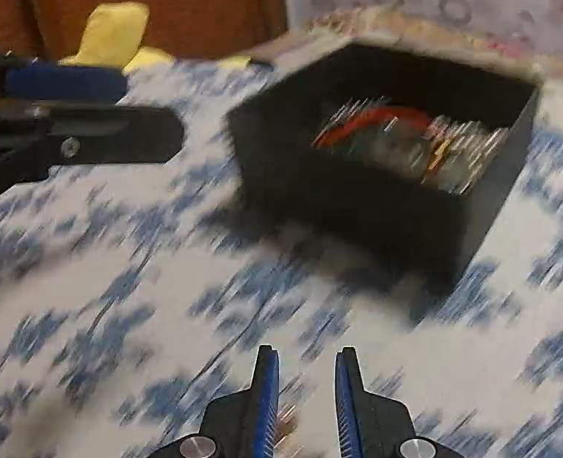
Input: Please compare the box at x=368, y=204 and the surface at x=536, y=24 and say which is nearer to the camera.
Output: The box at x=368, y=204
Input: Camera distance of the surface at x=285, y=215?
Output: 24.0cm
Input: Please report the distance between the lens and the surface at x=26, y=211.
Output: 29.3cm
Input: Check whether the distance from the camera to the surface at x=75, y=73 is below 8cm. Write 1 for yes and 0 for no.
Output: 0
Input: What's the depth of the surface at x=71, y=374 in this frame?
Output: 18.4cm
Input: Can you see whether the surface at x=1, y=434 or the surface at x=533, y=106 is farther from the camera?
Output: The surface at x=533, y=106
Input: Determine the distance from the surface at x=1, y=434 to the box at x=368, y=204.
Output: 19.7cm
